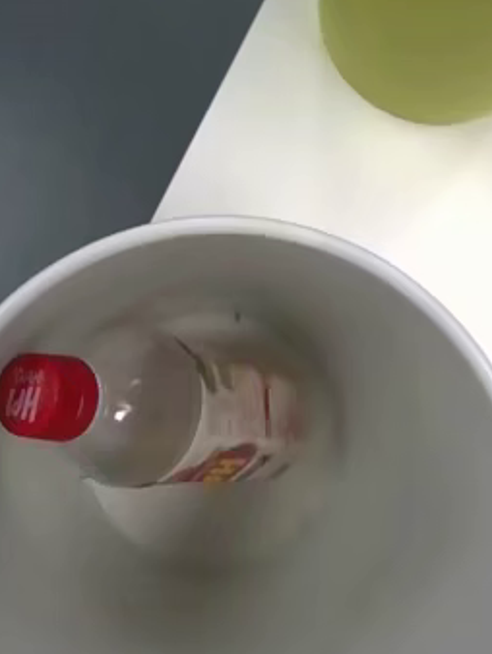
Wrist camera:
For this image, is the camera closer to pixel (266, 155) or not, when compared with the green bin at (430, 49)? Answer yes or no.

no

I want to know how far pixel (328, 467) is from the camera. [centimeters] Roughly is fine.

Roughly 46 cm from the viewpoint.

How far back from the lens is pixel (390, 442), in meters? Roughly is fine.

It's about 0.38 m away.

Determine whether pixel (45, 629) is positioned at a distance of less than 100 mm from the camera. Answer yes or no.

no

